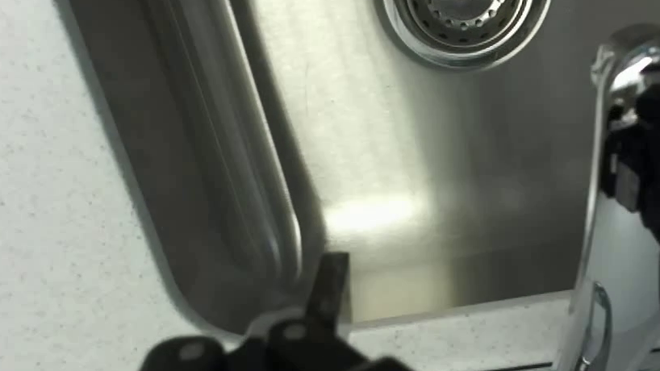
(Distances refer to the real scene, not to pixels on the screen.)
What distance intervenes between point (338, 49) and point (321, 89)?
0.032 metres

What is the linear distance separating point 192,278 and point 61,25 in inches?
6.01

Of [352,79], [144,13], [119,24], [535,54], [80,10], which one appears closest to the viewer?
[80,10]

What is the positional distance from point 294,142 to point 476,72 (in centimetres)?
14.5

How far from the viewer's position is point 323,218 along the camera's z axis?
46.2 cm

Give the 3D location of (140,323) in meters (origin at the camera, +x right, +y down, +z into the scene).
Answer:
(-0.105, 0.077, 0.344)

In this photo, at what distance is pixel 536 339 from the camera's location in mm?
296

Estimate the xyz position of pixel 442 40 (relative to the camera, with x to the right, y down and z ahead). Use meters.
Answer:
(0.081, -0.104, 0.419)

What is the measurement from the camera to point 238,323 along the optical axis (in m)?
0.359

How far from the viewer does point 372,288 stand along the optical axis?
0.429m

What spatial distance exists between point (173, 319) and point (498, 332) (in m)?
0.178

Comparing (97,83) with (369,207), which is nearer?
(97,83)

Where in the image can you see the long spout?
(622, 260)

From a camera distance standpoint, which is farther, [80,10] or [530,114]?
[530,114]

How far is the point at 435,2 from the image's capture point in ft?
1.370

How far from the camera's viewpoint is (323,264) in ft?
0.473

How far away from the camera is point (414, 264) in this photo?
44.1 cm

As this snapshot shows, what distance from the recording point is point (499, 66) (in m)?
0.413
